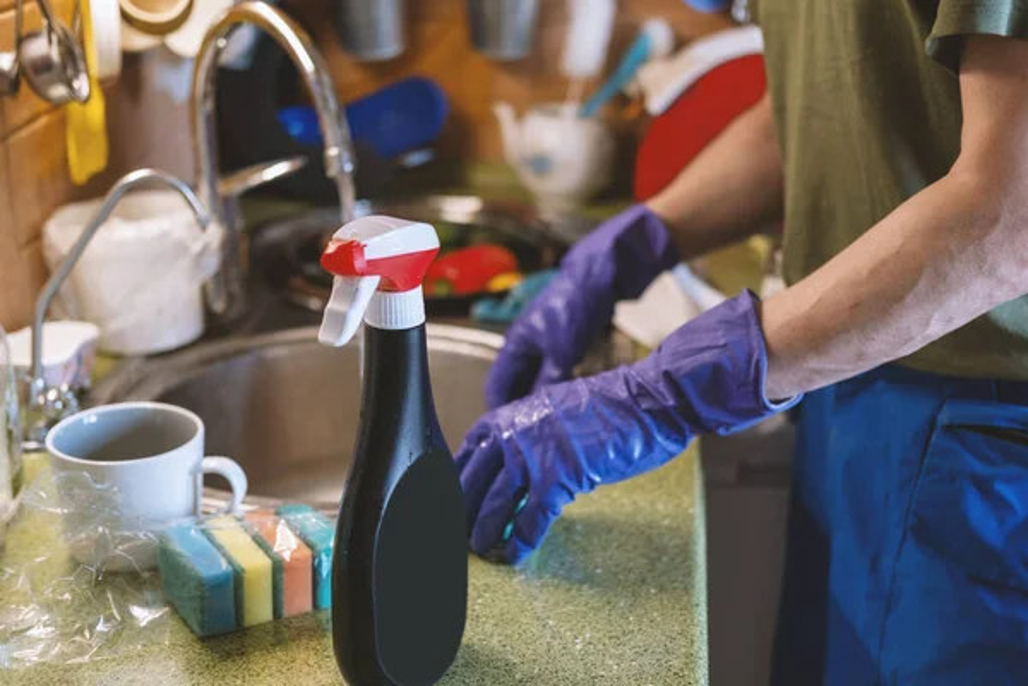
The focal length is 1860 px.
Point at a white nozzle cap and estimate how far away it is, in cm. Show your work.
Location: (376, 276)
Opposite edges: (333, 345), (412, 222)
Apparent span = √((412 - 333)² + (345 - 222)²) = 146 px
Physical span ≈ 8.4 cm
Distance from the camera = focal length · physical span / apparent span = 1860 · 8.4 / 146 = 107.0 cm
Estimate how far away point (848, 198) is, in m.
1.44
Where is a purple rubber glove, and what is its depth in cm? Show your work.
Location: (610, 426)
Opposite edges: (470, 508), (761, 340)
Apparent span = √((761 - 470)² + (508 - 340)²) = 336 px
Physical span ≈ 23.9 cm
Distance from the camera = focal length · physical span / apparent span = 1860 · 23.9 / 336 = 132.3 cm
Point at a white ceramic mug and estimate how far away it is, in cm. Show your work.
Location: (132, 479)
Opposite edges: (65, 513), (203, 441)
Apparent span = √((203 - 65)² + (513 - 441)²) = 156 px
Physical span ≈ 10.5 cm
Distance from the camera = focal length · physical span / apparent span = 1860 · 10.5 / 156 = 125.2 cm
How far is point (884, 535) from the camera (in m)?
1.43
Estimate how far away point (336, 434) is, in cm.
175.7
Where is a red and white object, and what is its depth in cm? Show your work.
Location: (696, 102)
Opposite edges: (634, 192), (753, 26)
Apparent span = √((753 - 634)² + (192 - 26)²) = 204 px
Physical span ≈ 22.7 cm
Distance from the camera = focal length · physical span / apparent span = 1860 · 22.7 / 204 = 207.0 cm
